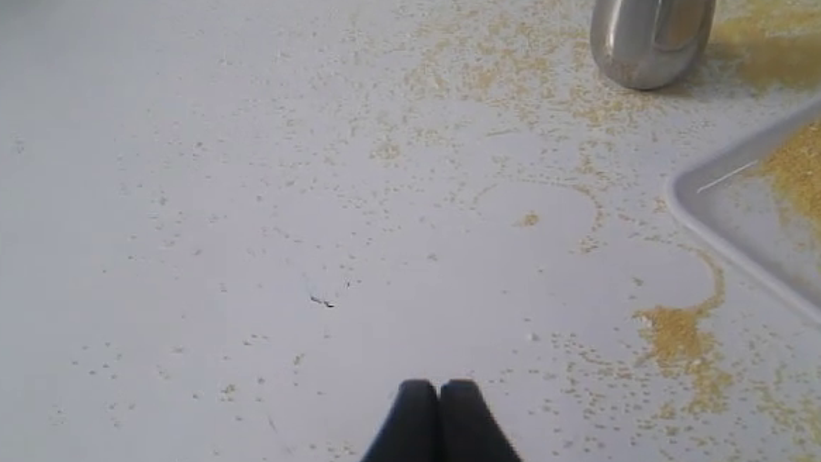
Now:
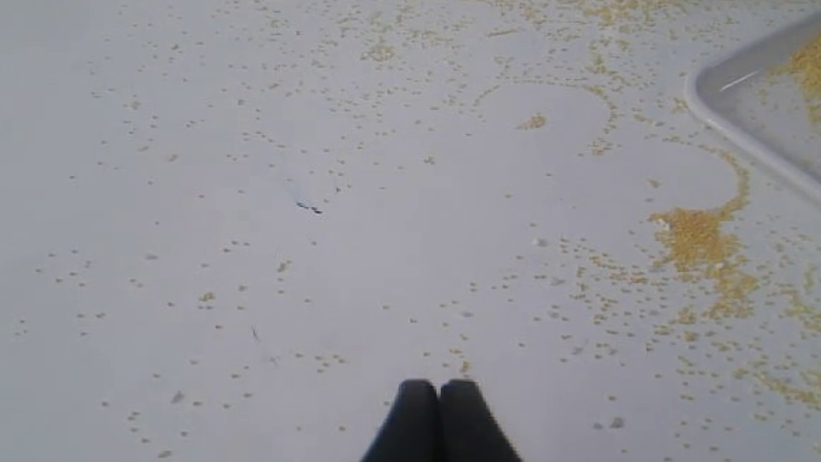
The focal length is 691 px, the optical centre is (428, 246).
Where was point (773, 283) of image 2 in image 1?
[746, 380]
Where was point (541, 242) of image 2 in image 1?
[534, 337]
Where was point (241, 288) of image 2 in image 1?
[259, 380]
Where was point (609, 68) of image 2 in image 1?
[596, 168]
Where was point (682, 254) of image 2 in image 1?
[663, 350]
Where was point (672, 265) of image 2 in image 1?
[654, 361]
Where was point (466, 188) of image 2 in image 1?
[466, 283]
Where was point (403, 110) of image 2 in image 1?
[408, 207]
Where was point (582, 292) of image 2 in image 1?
[572, 386]
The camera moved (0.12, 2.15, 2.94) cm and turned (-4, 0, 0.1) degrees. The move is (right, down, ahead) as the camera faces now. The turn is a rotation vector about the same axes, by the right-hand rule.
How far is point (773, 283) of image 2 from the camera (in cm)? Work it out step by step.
Same point in image 1: (746, 380)
Lens distortion: small
With the camera's turn undone = (746, 380) rotated by (4, 0, -0.1) degrees = (743, 330)
Disparity in y = 330 - 283 = 47 px
Pixels from centre = 330 - 246 = 84 px
Depth = (focal length · move down - pixels from centre · move ahead) / disparity = (691 · 2.15 - 84 · 2.94) / 47 = (1485.65 - 246.96) / 47 = 1238.69 / 47 = 26.4 cm
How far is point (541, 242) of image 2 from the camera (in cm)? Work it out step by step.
Same point in image 1: (534, 337)
Lens distortion: small
With the camera's turn undone = (534, 337) rotated by (4, 0, -0.1) degrees = (533, 288)
Disparity in y = 288 - 242 = 46 px
Pixels from centre = 288 - 246 = 42 px
Depth = (focal length · move down - pixels from centre · move ahead) / disparity = (691 · 2.15 - 42 · 2.94) / 46 = (1485.65 - 123.48) / 46 = 1362.17 / 46 = 29.6 cm
